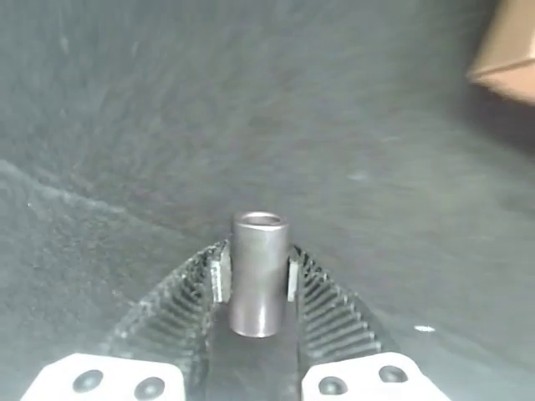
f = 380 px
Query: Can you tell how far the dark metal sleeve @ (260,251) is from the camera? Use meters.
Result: The dark metal sleeve @ (260,251) sits about 0.117 meters away.
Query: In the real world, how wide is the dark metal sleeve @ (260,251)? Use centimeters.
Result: About 1.7 centimeters across.
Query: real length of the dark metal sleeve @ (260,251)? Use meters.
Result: It comes to about 0.041 meters.
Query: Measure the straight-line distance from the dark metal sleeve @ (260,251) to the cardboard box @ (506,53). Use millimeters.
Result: Approximately 109 millimeters.
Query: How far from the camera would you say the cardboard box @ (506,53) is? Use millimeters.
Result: About 132 millimeters.
